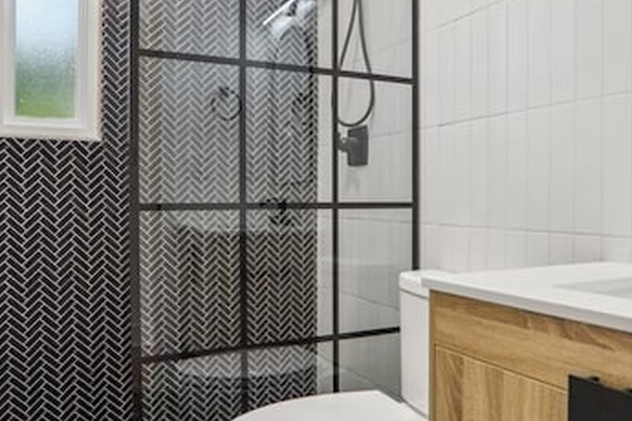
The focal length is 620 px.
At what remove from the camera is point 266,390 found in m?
1.93

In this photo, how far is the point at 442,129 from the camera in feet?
6.59

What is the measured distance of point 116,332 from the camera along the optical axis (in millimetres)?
2588

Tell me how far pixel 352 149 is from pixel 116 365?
1350 millimetres

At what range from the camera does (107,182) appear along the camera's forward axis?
2.57m

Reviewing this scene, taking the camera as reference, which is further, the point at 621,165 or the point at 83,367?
the point at 83,367

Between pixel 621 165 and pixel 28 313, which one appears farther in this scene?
pixel 28 313

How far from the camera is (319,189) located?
1961 mm

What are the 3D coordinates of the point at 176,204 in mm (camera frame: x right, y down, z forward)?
(-386, -20, 1797)

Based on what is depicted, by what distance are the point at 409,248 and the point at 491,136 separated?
534 millimetres

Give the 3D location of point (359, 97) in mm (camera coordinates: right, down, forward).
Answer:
(148, -372, 2038)

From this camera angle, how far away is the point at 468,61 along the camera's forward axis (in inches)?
73.7

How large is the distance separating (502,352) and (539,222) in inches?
28.2

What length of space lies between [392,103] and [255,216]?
62cm

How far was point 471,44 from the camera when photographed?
1.85 meters

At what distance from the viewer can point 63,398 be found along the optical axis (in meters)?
2.51

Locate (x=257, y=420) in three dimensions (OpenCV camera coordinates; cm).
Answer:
(-14, 52, 160)

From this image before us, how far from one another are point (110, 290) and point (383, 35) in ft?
4.84

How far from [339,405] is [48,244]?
4.59 feet

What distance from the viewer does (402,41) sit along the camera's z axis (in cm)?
211

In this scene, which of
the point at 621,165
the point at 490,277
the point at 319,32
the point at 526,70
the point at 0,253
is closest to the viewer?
the point at 490,277

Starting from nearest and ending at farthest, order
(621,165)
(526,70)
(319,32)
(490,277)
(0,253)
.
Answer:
1. (490,277)
2. (621,165)
3. (526,70)
4. (319,32)
5. (0,253)

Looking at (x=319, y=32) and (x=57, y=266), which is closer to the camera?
(x=319, y=32)
